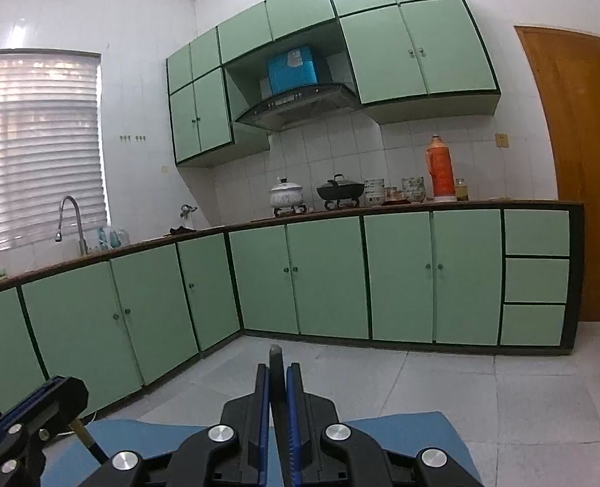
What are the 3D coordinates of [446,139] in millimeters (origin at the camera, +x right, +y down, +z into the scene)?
(958, -713, 1817)

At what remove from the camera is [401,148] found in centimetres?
197.0

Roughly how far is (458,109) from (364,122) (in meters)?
0.687

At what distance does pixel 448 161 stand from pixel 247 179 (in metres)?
1.675

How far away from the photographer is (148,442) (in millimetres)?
349

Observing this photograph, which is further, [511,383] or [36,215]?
[36,215]

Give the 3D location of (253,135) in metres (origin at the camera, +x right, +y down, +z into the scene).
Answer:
(-0.336, -0.829, 2.254)

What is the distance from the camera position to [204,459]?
0.192ft

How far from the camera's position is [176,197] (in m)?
2.373

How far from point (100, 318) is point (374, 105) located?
179.3 centimetres

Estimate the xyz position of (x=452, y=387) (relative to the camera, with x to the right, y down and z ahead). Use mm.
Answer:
(697, 606, 1158)

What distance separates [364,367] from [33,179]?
7.292 ft

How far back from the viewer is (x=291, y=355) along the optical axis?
174.3cm

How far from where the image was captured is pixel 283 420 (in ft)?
0.315

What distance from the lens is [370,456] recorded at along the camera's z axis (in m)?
0.061

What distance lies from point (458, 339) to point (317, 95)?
5.147 ft

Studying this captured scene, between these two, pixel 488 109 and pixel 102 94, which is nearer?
pixel 488 109

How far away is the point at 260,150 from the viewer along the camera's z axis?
8.054 ft

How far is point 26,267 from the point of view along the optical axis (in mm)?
1284

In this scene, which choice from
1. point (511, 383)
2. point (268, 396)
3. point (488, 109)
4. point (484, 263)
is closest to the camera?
point (268, 396)

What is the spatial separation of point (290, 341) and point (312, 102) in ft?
5.070

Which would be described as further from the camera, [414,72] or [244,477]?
[414,72]

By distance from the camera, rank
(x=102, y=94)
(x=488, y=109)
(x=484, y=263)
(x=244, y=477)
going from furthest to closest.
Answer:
1. (x=102, y=94)
2. (x=488, y=109)
3. (x=484, y=263)
4. (x=244, y=477)
